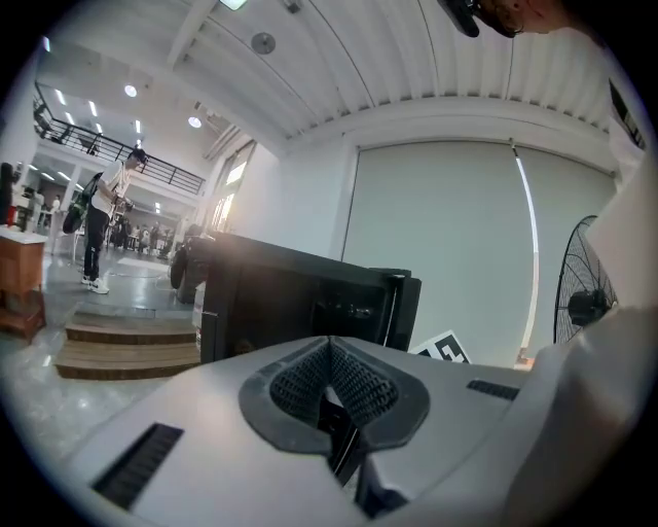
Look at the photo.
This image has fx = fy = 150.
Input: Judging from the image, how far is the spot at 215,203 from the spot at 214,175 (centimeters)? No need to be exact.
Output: approx. 186 cm
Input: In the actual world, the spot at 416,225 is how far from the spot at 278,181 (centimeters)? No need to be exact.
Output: approx. 202 cm
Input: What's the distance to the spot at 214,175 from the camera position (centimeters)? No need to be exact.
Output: approx. 500 cm
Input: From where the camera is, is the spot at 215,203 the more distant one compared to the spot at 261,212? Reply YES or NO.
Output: YES
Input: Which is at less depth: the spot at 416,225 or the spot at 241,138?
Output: the spot at 416,225
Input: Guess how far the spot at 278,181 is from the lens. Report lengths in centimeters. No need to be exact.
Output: approx. 216 cm
